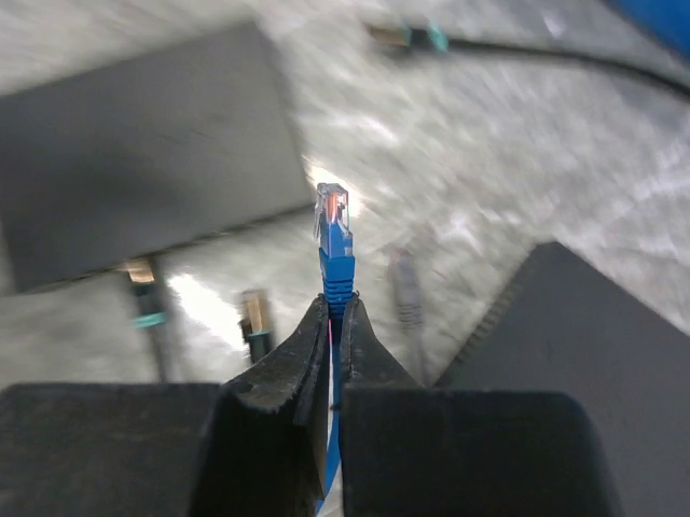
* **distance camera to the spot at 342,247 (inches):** 5
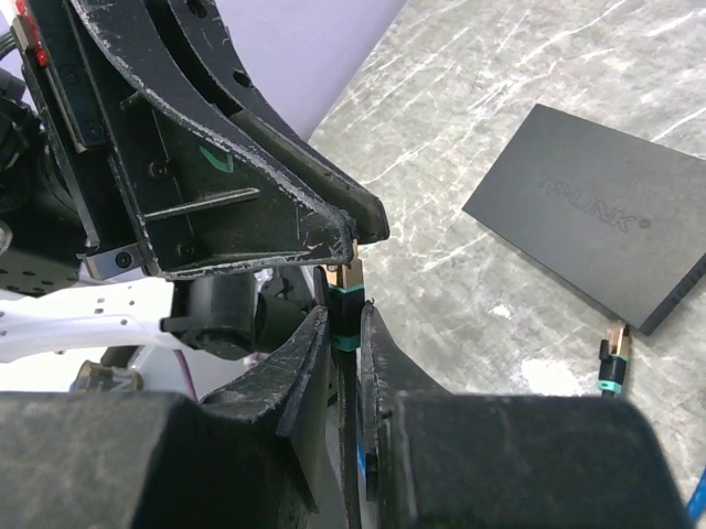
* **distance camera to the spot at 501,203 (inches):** 13
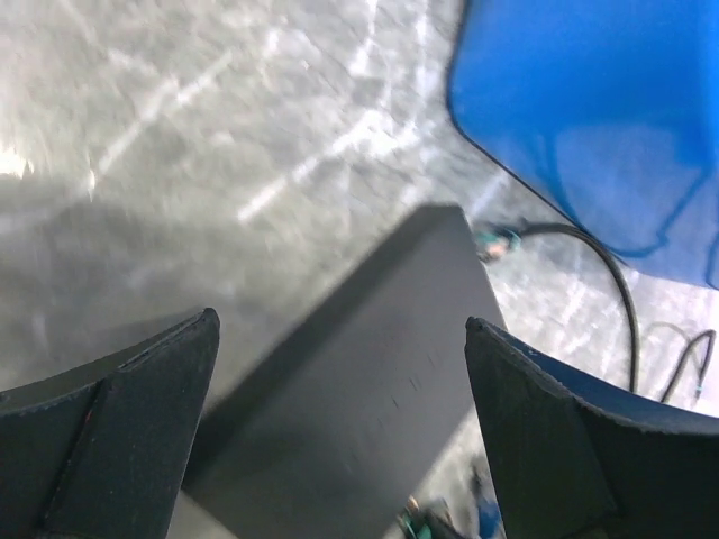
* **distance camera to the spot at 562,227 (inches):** 13
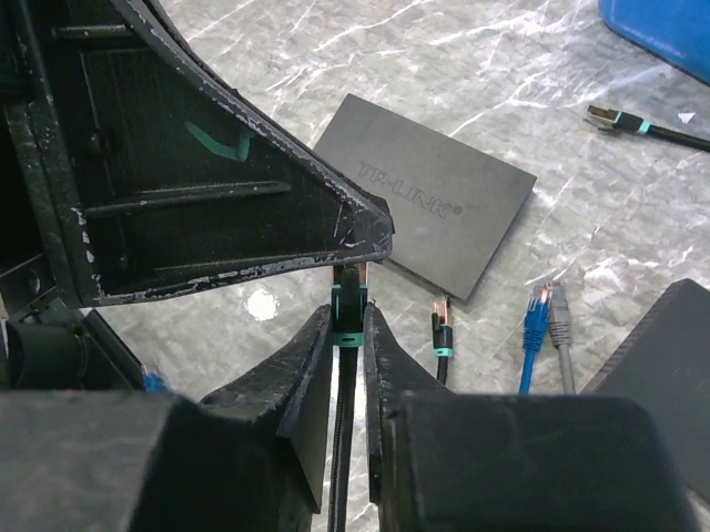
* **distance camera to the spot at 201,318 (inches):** 14
